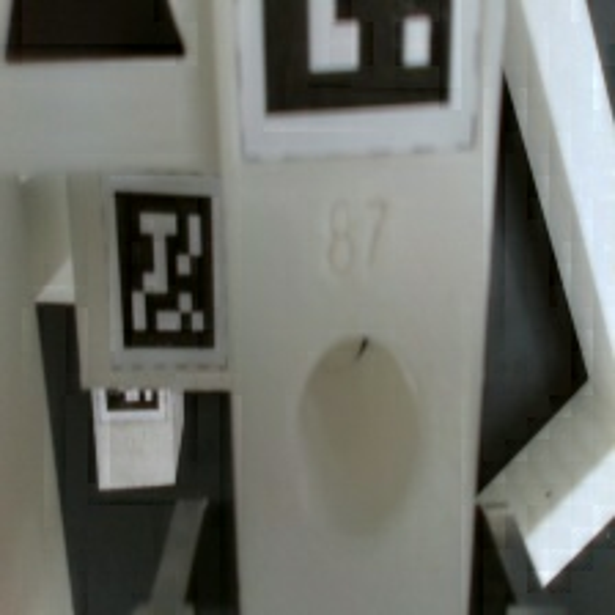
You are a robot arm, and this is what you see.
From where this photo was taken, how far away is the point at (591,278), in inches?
Around 7.1 in.
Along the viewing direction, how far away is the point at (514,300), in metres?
Around 0.211 m.
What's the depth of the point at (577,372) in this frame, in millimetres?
Around 221 mm.
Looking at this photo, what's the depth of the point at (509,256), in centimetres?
Around 20.6 cm.
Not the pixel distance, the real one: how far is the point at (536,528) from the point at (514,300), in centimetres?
Around 6.1 cm.
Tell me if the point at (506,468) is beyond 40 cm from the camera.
No.
